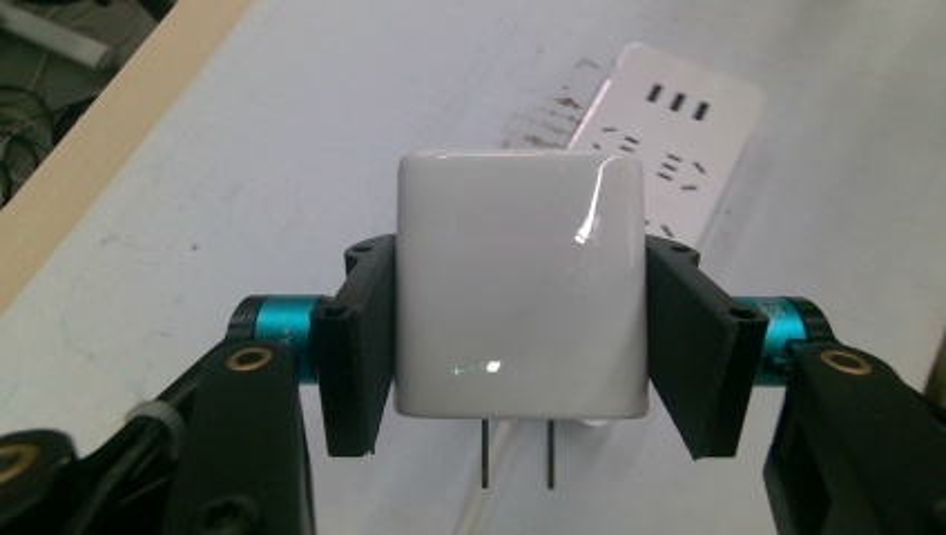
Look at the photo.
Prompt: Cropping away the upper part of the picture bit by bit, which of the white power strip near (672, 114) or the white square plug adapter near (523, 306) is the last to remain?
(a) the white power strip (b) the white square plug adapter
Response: (b) the white square plug adapter

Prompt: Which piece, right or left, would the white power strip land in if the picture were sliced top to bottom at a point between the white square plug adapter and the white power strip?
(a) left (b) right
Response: (b) right

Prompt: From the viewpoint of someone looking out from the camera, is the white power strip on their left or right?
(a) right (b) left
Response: (a) right

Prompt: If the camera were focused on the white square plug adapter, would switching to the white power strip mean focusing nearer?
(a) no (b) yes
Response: (a) no

